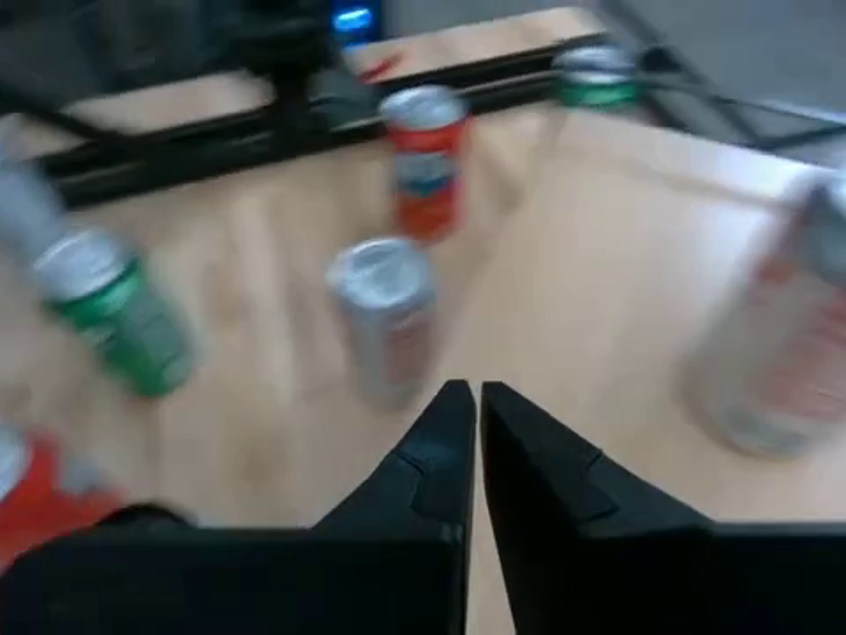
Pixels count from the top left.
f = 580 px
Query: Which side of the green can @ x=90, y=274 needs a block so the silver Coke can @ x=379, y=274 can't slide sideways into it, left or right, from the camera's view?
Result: Right
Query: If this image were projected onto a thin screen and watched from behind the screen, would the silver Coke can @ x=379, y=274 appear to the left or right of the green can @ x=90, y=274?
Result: Left
